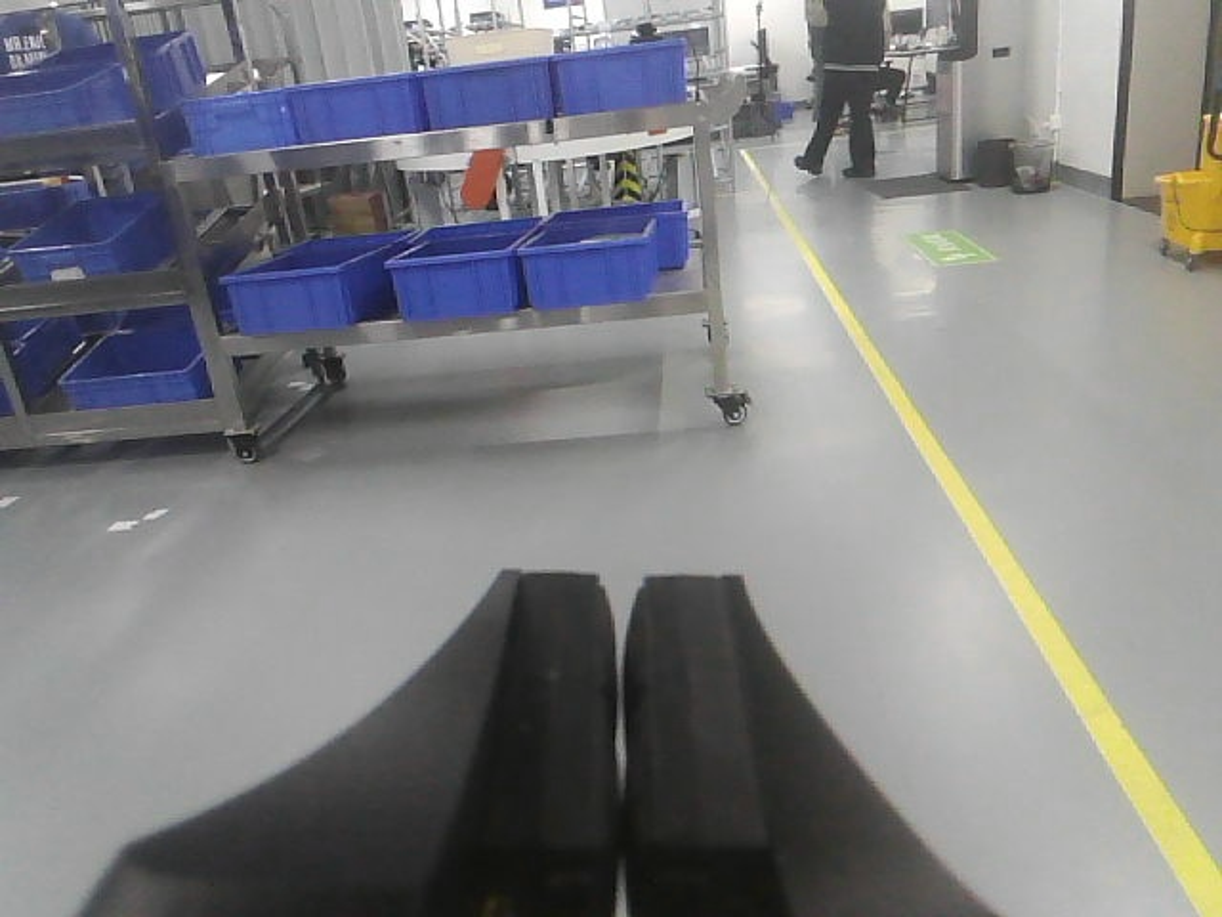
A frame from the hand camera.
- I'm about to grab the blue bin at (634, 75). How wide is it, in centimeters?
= 16
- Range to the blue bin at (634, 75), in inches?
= 95
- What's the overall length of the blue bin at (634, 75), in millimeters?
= 333
